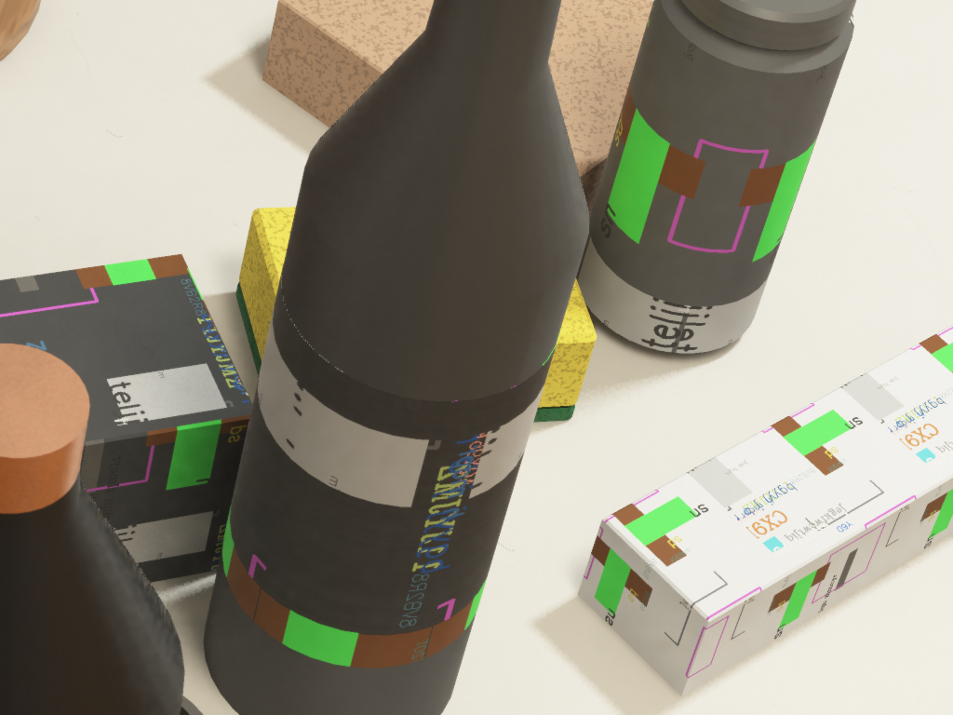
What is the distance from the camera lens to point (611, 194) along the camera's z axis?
1162 mm

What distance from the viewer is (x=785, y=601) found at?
3.599 feet

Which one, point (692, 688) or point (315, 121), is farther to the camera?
point (315, 121)

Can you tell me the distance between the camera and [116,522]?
1053 millimetres

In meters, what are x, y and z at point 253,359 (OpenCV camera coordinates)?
(-0.071, 0.001, 1.154)

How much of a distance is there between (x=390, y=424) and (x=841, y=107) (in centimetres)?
39.3

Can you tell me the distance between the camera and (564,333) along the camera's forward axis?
3.717ft

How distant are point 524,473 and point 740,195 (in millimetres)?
110

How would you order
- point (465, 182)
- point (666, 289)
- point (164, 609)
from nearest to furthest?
point (164, 609) < point (465, 182) < point (666, 289)

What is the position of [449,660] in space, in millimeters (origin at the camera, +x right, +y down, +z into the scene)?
(-8, 87, 1043)

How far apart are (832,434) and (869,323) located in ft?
0.33

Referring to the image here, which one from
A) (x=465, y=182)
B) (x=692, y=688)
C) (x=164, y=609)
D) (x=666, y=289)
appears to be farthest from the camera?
(x=666, y=289)

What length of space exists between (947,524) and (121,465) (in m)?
0.28

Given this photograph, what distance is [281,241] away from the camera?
113.7 centimetres

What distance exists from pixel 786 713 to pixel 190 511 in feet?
0.62

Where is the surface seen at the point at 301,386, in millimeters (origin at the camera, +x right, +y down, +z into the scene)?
(-46, 8, 961)

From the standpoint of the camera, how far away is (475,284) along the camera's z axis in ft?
3.01

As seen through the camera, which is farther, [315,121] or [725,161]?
[315,121]

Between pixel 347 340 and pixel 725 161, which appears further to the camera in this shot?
pixel 725 161

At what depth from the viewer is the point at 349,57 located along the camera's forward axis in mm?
1212

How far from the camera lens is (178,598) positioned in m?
1.08

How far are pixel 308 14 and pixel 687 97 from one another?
0.537 ft

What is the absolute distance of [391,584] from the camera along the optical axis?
99.7 cm
